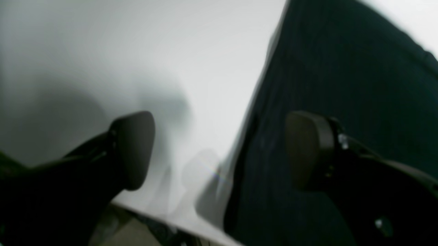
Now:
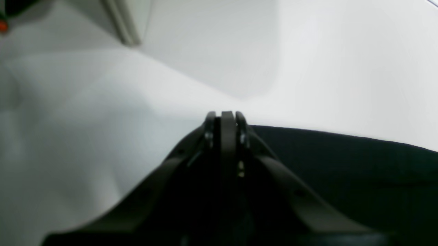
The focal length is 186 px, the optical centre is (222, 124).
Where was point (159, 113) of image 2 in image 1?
out of view
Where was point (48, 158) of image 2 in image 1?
out of view
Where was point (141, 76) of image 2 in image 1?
out of view
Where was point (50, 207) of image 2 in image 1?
out of view
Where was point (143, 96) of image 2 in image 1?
out of view
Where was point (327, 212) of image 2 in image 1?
on the gripper
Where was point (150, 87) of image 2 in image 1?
out of view
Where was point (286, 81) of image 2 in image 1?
out of view
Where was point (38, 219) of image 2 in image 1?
out of view
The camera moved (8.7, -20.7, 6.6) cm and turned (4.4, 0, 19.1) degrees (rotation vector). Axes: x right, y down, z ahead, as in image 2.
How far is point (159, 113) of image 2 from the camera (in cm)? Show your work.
Same point in image 1: out of view, so can't triangulate
Estimated depth ≈ 19.8 cm
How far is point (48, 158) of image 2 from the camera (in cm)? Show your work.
Same point in image 1: out of view, so can't triangulate
Estimated depth ≈ 17.6 cm
